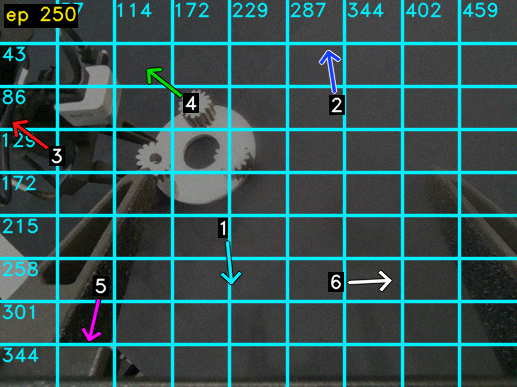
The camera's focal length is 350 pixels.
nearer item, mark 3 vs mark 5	mark 5
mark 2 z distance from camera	47.1 cm
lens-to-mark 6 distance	35.6 cm
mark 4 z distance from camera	52.0 cm
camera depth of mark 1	38.5 cm
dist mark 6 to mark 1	16.5 cm
